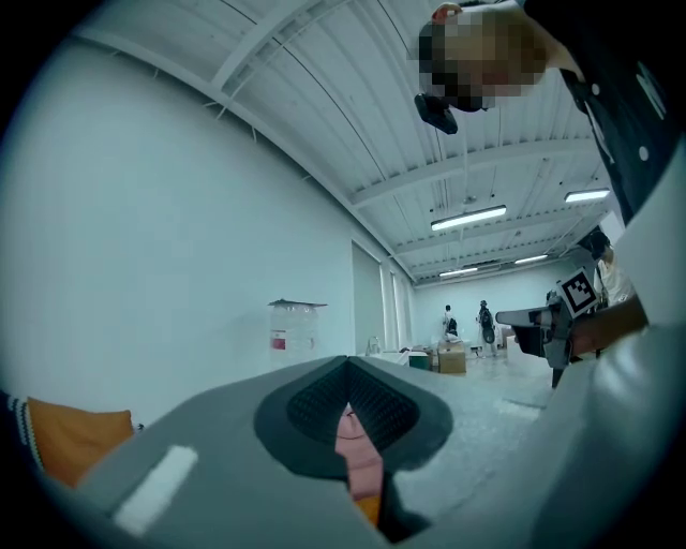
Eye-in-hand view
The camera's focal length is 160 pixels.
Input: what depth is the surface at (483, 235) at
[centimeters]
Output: 249 cm.
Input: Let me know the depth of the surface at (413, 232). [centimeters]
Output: 291 cm.
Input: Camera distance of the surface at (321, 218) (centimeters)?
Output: 172 cm.
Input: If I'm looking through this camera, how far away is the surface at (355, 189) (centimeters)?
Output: 197 cm.
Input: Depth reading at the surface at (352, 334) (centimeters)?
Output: 176 cm.
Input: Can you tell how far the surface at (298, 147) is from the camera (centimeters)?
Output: 126 cm.
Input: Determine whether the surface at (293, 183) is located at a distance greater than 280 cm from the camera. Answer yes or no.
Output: No.
